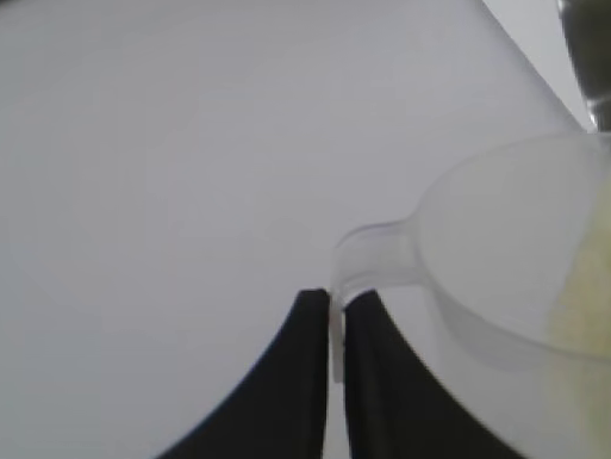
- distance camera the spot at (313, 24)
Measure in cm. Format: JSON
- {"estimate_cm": 68}
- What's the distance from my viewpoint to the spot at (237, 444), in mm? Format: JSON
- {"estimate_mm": 72}
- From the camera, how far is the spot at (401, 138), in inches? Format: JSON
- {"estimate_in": 22}
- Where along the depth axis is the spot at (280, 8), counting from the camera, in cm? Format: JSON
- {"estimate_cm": 71}
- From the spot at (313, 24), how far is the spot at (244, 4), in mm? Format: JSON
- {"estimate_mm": 103}
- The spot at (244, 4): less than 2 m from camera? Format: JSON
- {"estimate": true}
